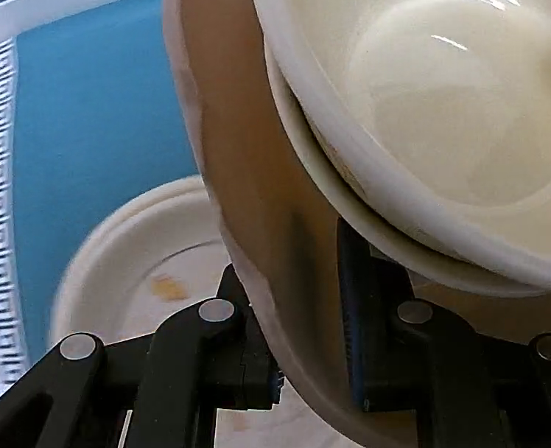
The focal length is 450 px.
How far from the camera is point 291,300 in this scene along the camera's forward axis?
0.292 feet

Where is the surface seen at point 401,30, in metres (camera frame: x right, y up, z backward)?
(0.037, 0.056, -0.120)

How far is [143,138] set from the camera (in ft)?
0.92

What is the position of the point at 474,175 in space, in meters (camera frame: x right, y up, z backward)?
(0.055, 0.012, -0.117)

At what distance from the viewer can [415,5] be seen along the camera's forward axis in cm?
11.9

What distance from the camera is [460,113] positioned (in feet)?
0.39

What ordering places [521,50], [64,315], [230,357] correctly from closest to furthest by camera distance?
[230,357], [521,50], [64,315]

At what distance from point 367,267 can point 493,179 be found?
5.2 centimetres

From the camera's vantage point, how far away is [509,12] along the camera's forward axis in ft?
0.37

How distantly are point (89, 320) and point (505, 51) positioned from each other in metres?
0.23

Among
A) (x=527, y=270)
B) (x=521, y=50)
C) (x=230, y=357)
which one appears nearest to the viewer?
(x=527, y=270)

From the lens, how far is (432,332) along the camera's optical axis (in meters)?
0.08

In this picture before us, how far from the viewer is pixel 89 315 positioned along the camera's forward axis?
23.0 centimetres

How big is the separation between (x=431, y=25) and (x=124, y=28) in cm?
25.5

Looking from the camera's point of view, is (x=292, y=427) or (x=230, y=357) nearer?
(x=230, y=357)

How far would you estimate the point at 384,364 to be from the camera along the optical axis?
76mm

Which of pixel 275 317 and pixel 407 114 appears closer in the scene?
pixel 275 317

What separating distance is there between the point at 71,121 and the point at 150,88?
0.06 m

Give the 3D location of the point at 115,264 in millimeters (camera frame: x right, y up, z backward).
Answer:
(-88, -25, -238)

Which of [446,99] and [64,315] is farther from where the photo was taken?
[64,315]

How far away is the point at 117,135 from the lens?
0.28m

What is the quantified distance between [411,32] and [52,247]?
0.26 meters

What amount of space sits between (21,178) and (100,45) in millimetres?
115
